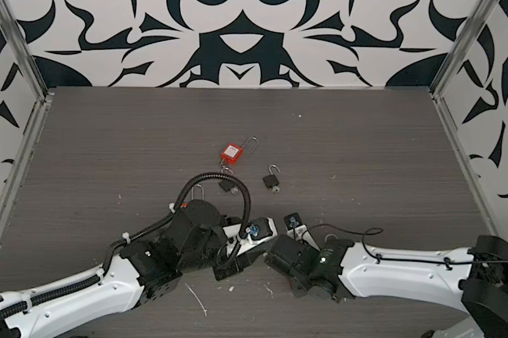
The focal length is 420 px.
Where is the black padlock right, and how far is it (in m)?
(271, 180), 1.044 m
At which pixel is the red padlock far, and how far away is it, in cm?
(230, 153), 107.7 cm
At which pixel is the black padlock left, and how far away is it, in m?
(228, 184), 1.033 m
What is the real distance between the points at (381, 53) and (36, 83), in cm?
101.0
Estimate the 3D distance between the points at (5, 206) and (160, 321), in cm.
51.3
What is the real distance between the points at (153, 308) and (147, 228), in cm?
29.1
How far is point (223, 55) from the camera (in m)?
1.19
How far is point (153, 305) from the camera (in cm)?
85.7
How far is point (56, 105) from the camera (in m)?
1.22
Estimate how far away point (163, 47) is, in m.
1.17
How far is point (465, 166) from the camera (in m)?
1.13
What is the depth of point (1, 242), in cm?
96.2
